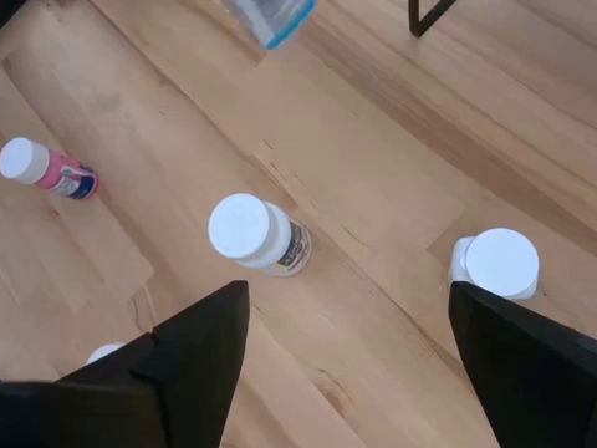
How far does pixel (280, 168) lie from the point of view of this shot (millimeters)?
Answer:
Estimated at 372 millimeters.
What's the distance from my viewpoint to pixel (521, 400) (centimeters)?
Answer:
Pixel (521, 400) sits about 7.3 centimeters away.
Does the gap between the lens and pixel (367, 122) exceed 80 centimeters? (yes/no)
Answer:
No
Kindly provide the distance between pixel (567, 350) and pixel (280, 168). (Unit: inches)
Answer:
Close to 12.6 inches.
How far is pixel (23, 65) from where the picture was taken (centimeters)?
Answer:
About 50.7 centimeters.
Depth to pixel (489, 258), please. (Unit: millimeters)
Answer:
Roughly 226 millimeters from the viewpoint.
